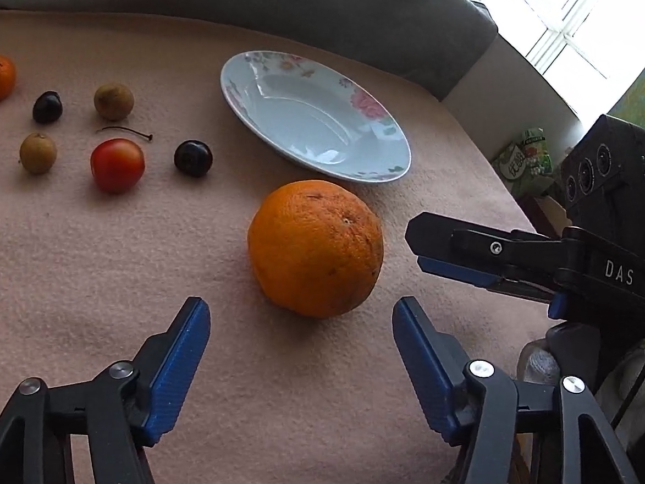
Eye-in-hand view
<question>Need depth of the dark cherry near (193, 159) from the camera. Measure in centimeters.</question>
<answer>The dark cherry near (193, 159) sits about 20.0 centimeters away.</answer>
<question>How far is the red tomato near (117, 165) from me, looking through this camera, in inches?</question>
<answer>6.5 inches or so.</answer>
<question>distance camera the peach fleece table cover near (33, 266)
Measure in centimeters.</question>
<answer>The camera is 12.5 centimeters from the peach fleece table cover near (33, 266).</answer>
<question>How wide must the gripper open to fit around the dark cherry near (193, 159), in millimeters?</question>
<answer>roughly 25 millimeters</answer>
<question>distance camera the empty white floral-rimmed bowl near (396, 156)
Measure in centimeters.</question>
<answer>28.9 centimeters or so.</answer>
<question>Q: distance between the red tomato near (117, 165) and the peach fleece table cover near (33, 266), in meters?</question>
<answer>Just about 0.072 meters.</answer>
